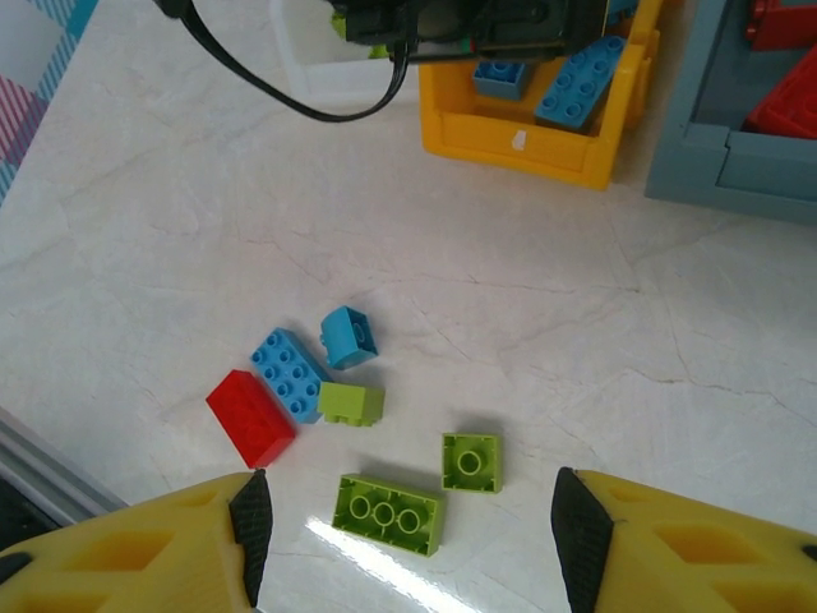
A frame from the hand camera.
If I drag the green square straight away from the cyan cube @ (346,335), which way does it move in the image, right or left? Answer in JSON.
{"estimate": "right"}

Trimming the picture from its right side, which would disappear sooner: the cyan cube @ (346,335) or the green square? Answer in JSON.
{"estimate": "the green square"}

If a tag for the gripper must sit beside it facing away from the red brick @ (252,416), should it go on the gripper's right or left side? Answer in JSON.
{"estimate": "right"}

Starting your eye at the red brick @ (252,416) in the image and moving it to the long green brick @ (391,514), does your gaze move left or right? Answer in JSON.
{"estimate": "right"}

